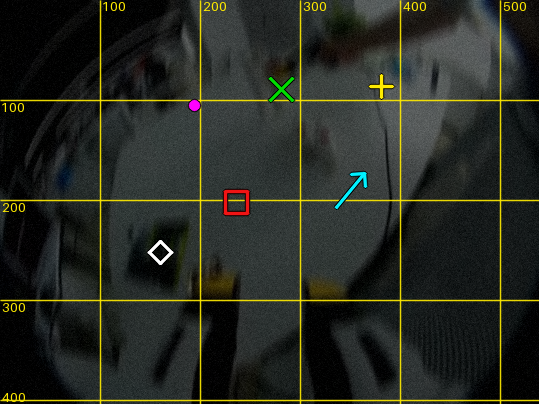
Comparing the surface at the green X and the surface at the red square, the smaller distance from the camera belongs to the surface at the red square.
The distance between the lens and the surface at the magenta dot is 0.655 m.
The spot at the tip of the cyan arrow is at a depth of 0.254 m.
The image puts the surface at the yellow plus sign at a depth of 0.447 m.
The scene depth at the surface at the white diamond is 0.249 m.
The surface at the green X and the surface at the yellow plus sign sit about 0.394 m from each other.
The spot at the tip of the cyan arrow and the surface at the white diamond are 0.358 m apart.
